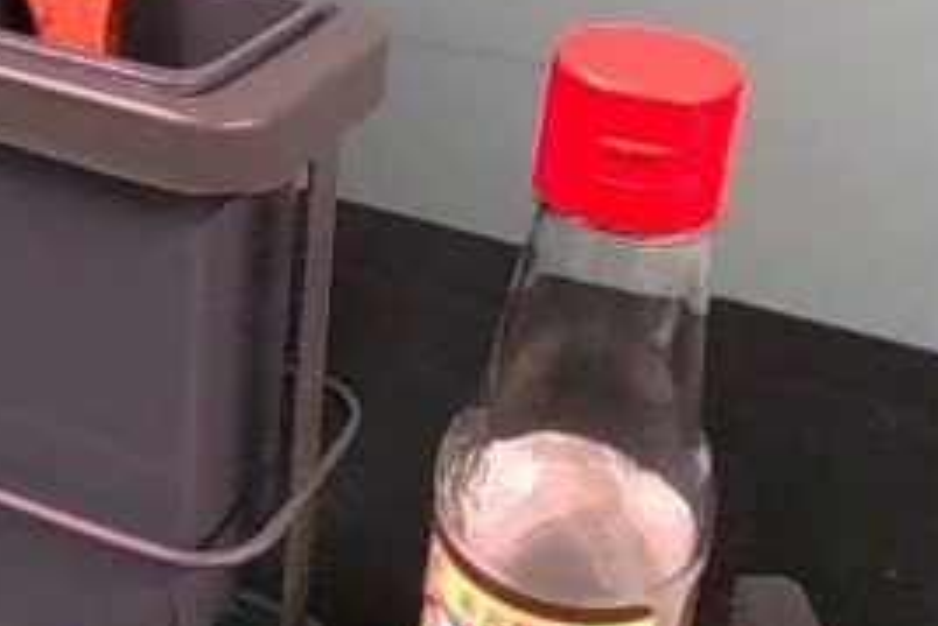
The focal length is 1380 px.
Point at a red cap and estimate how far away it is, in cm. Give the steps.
Pixel: (638, 99)
Edge pixels: (545, 112), (734, 147)
Size in pixels = √((734 - 545)² + (147 - 112)²) = 192 px
Actual size ≈ 2.8 cm
Depth = focal length · actual size / size in pixels = 1380 · 2.8 / 192 = 20.1 cm
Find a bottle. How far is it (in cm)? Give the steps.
Pixel: (579, 470)
Edge pixels: (443, 450), (711, 480)
Size in pixels = √((711 - 443)² + (480 - 450)²) = 270 px
Actual size ≈ 4.4 cm
Depth = focal length · actual size / size in pixels = 1380 · 4.4 / 270 = 22.5 cm
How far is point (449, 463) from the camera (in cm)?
23.5
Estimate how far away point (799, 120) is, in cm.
74.7
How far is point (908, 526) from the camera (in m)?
0.38
